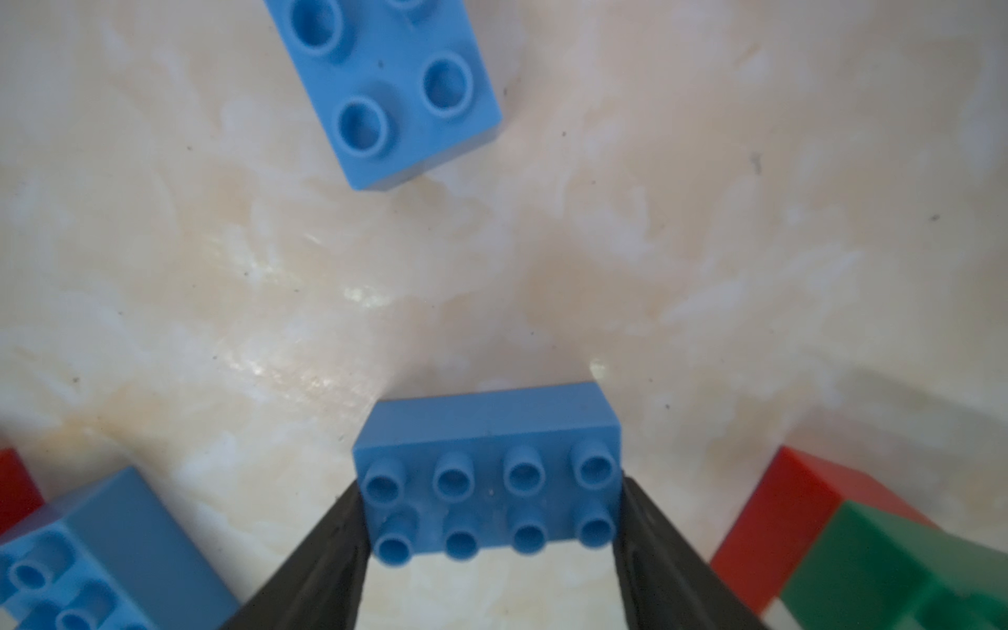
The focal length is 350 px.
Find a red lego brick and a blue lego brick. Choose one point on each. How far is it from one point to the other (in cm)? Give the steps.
Red lego brick: pixel (803, 489), depth: about 9.8 cm
Blue lego brick: pixel (495, 469), depth: about 8.4 cm
Offset in the image plane: about 8.7 cm
Depth offset = 9.8 - 8.4 = 1.4 cm
Distance = sqrt(offset in the image plane^2 + depth offset^2) = sqrt(8.7^2 + 1.4^2) = 8.8 cm
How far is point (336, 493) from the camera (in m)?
0.107
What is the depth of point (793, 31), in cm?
8.0
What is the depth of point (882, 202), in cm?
9.0
